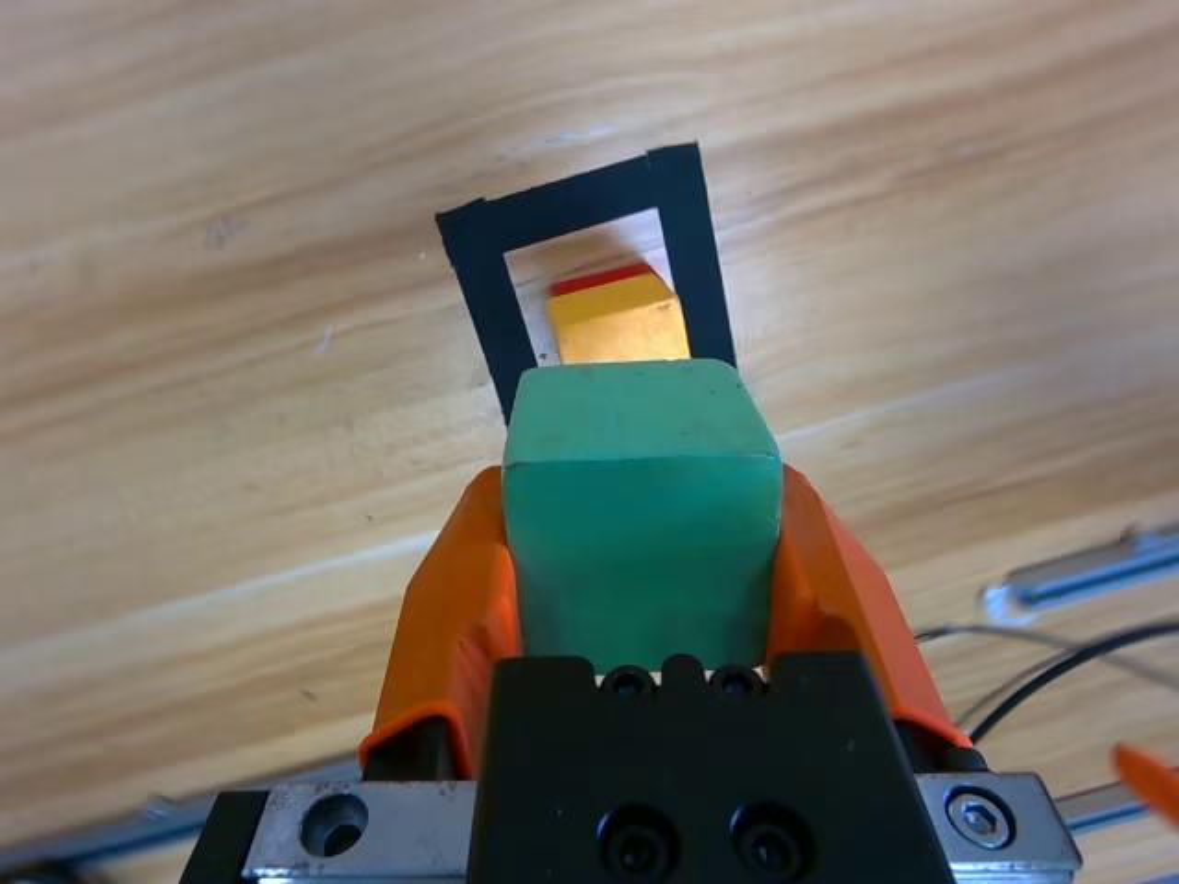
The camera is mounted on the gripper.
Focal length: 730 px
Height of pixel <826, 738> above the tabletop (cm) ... 23.9
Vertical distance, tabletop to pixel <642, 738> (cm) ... 23.7
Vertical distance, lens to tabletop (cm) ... 29.0
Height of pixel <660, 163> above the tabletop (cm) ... 0.0
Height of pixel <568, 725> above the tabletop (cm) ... 23.5
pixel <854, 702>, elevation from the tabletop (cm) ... 23.5
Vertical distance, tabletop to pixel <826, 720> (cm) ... 23.7
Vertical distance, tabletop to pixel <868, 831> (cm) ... 24.9
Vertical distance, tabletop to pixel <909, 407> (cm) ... 0.0
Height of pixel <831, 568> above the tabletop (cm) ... 20.4
